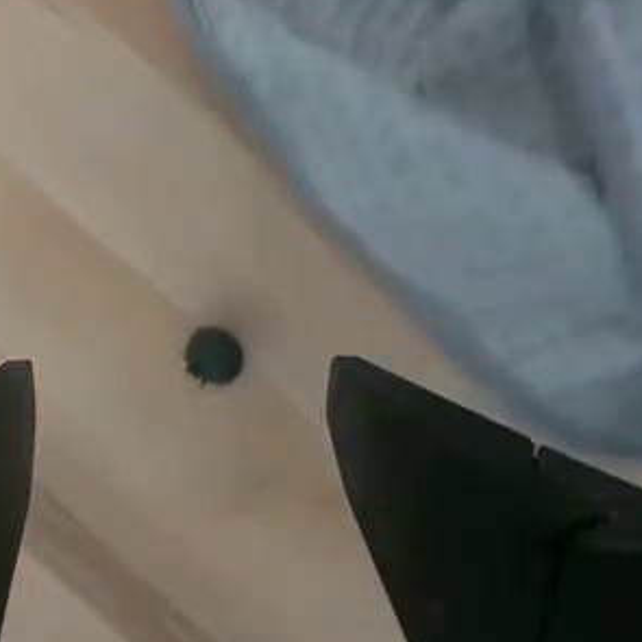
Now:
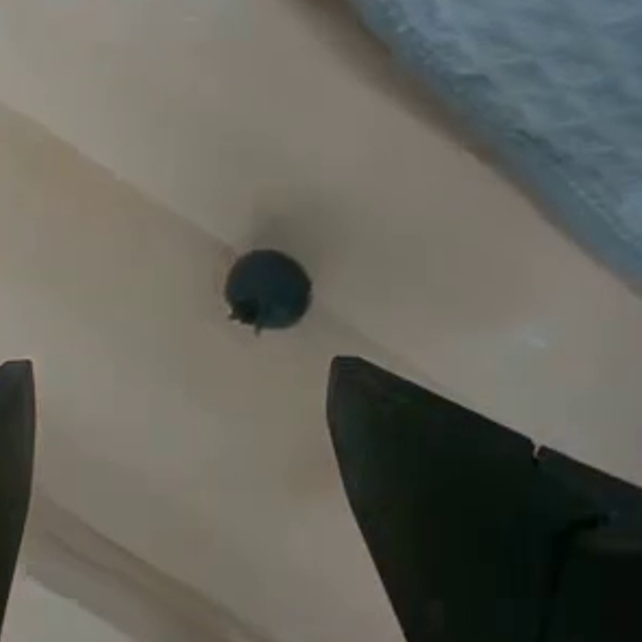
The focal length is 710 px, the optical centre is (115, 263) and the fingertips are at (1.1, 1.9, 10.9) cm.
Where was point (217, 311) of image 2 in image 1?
[177, 366]
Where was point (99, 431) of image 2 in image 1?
[87, 445]
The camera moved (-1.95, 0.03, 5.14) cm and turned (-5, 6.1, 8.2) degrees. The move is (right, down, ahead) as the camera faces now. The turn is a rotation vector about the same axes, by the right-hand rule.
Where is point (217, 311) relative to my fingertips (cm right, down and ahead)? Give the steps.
In image 1: (177, 366)
Lens distortion: small
Without the rotation = (177, 366) rotated by (5, -6.1, -8.2) degrees = (111, 299)
Parallax in x = 111 - 217 = -106 px
Pixels from centre = 111 - 115 = -4 px
Depth = (focal length × move right - pixels from centre × move ahead) / parallax = (710 × (-1.95) - (-4) × 5.14) / (-106) = (-1384.5 - (-20.56)) / (-106) = -1363.94 / (-106) = 12.9 cm
Right of the camera = (x - centre x) × depth / focal length = (217 - 115) × 12.9 / 710 = 1.9 cm
Down from the camera = (y - centre y) × depth / focal length = (311 - 263) × 12.9 / 710 = 0.9 cm
Offset = (right, down, depth) - fingertips = (1.9, 0.9, 12.9) - (1.1, 1.9, 10.9) = (0.8, -1.0, 2.0) cm
Would closing now pinch that exact spot? no
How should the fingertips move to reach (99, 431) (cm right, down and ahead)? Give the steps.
In image 1: (87, 445)
Lens distortion: small
Without the rotation = (87, 445) rotated by (5, -6.1, -8.2) degrees = (34, 389)
Parallax in x = 34 - 99 = -65 px
Pixels from centre = 34 - 115 = -81 px
Depth = (focal length × move right - pixels from centre × move ahead) / parallax = (710 × (-1.95) - (-81) × 5.14) / (-65) = (-1384.5 - (-416.34)) / (-65) = -968.16 / (-65) = 14.9 cm
Right of the camera = (x - centre x) × depth / focal length = (99 - 115) × 14.9 / 710 = -0.3 cm
Down from the camera = (y - centre y) × depth / focal length = (431 - 263) × 14.9 / 710 = 3.5 cm
Offset = (right, down, depth) - fingertips = (-0.3, 3.5, 14.9) - (1.1, 1.9, 10.9) = (-1.4, 1.6, 4.0) cm
Would closing now pinch that exact spot? no
